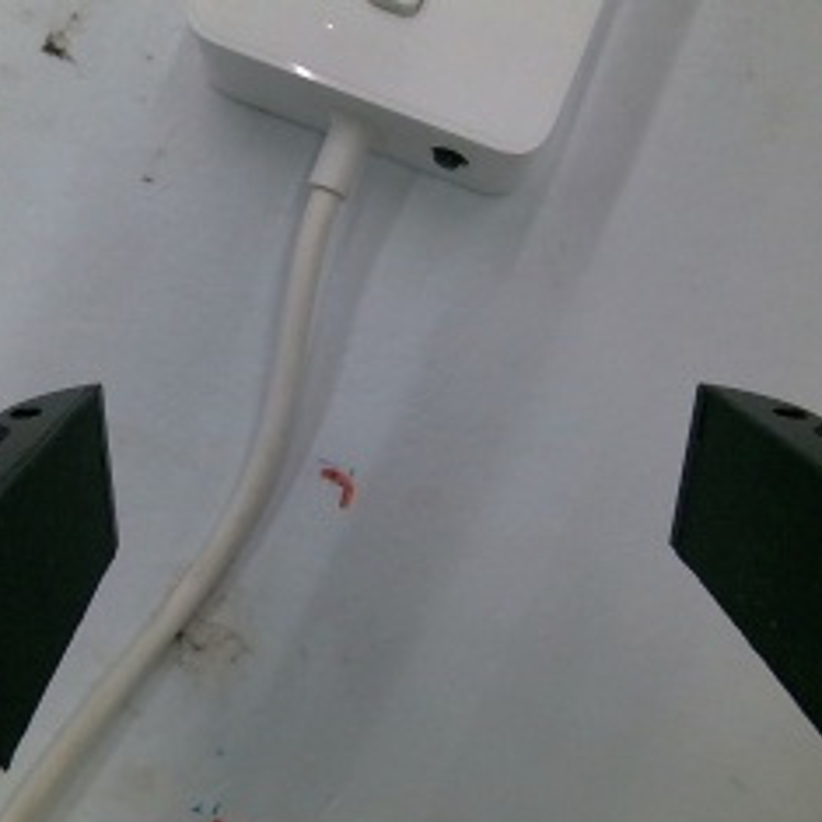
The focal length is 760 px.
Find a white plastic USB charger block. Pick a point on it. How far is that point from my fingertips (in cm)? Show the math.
Where the fingertips would meet: pixel (397, 462), depth ≈ 11.2 cm
White plastic USB charger block: pixel (456, 71), depth ≈ 16.3 cm
Ahead = object depth - fingertip depth = 16.3 - 11.2 = 5.1 cm
Right of the fingertips ≈ 1.8 cm
Down from the fingertips ≈ -8.1 cm
Distance = √(ahead² + right² + down²) = √(5.1² + 1.8² + (-8.1)²) = 9.7 cm
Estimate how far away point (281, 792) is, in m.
0.193
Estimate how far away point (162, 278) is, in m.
0.195
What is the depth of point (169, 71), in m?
0.195
